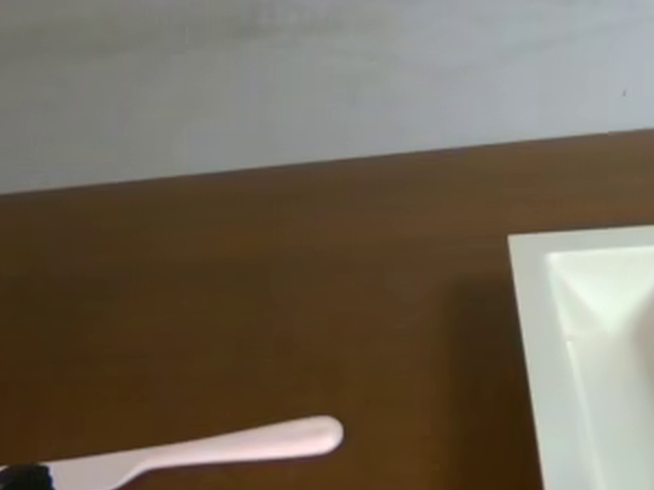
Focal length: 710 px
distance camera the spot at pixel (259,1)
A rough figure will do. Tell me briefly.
22 in, roughly.
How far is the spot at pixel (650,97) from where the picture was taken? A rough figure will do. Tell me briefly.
Approximately 22 in.
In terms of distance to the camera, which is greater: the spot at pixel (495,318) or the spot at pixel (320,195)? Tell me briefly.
Looks like the spot at pixel (320,195).
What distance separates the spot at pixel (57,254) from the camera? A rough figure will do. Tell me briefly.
21 in, roughly.
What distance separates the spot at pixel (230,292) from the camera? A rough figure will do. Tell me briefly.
About 18 in.
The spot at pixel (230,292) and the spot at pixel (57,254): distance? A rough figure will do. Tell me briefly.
About 6 in apart.
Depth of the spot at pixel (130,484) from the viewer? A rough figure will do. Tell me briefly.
It's roughly 13 in from the lens.
